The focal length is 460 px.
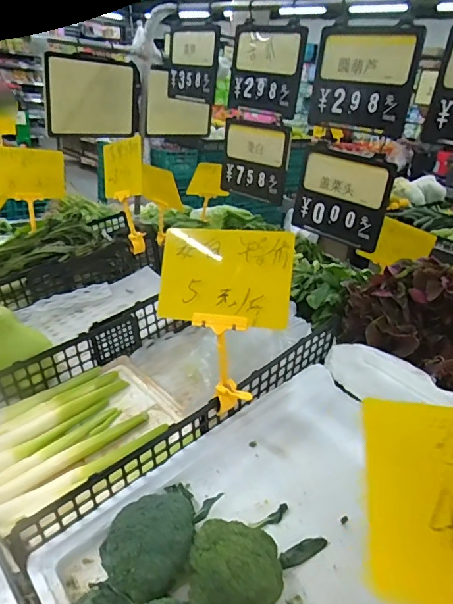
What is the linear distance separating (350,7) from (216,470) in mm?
964

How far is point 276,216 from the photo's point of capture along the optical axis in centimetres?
221.3

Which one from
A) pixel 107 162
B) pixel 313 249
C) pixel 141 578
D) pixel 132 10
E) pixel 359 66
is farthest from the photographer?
pixel 313 249

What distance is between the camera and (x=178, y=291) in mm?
730

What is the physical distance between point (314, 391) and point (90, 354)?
452 mm

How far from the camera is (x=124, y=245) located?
133.2 centimetres

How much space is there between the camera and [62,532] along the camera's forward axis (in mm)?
615

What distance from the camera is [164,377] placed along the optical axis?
94.9 centimetres

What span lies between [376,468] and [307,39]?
105.1 centimetres

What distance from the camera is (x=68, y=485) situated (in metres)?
0.708

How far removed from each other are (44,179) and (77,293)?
1.703 ft

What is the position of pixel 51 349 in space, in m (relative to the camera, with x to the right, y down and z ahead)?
(-0.337, 0.092, 0.891)

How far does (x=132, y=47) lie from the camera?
1566 millimetres

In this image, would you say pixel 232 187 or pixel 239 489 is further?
pixel 232 187

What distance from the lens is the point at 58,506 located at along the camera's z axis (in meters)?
0.595

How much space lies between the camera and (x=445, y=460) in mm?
332

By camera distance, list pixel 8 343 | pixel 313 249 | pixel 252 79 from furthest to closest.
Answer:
pixel 313 249 > pixel 252 79 > pixel 8 343

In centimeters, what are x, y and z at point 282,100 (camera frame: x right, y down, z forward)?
(13.9, -50.5, 115.7)

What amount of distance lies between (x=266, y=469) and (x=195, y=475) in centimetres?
11.3

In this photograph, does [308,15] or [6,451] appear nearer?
[6,451]

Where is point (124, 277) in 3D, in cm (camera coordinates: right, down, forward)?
(-28.3, -6.7, 128.7)

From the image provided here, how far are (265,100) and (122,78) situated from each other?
63.9cm

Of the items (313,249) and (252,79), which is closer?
(252,79)
